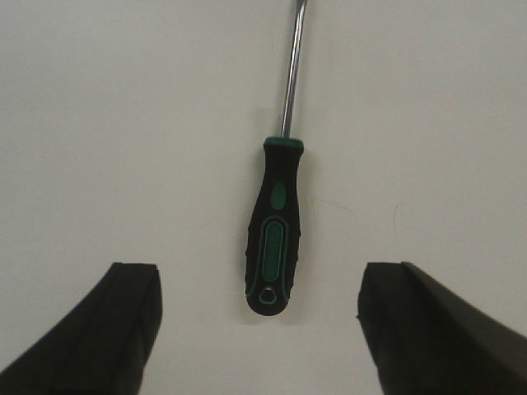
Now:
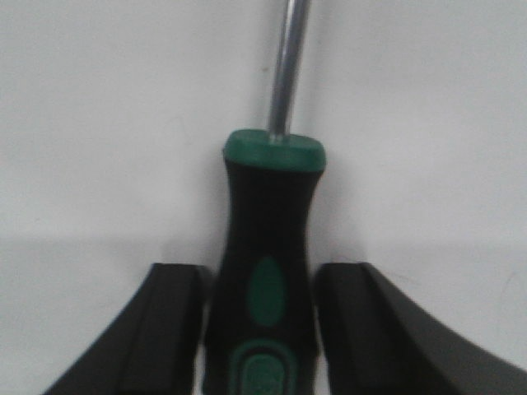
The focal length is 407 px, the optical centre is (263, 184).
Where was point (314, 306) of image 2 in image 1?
[295, 216]
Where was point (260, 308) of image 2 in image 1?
[272, 210]
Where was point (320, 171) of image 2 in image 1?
[294, 158]
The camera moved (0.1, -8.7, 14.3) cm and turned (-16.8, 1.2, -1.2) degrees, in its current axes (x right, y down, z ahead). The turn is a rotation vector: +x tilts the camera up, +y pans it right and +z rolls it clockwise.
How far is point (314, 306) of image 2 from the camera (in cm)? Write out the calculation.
In image 1: (295, 216)
Lens distortion: small
Corrected for the turn = (295, 216) rotated by (16.8, -1.2, 1.2) degrees = (288, 96)
Parallax in y = 96 - 306 = -210 px
Pixels from centre = 96 - 184 = -88 px
Depth = (focal length × move down - pixels from centre × move ahead) / parallax = (407 × (-8.7) - (-88) × 14.3) / (-210) = (-3540.9 - (-1258.4)) / (-210) = -2282.5 / (-210) = 10.9 cm
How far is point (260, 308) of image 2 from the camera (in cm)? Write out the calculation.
In image 1: (272, 210)
Lens distortion: small
Corrected for the turn = (272, 210) rotated by (16.8, -1.2, 1.2) degrees = (264, 89)
Parallax in y = 89 - 308 = -219 px
Pixels from centre = 89 - 184 = -95 px
Depth = (focal length × move down - pixels from centre × move ahead) / parallax = (407 × (-8.7) - (-95) × 14.3) / (-219) = (-3540.9 - (-1358.5)) / (-219) = -2182.4 / (-219) = 10.0 cm
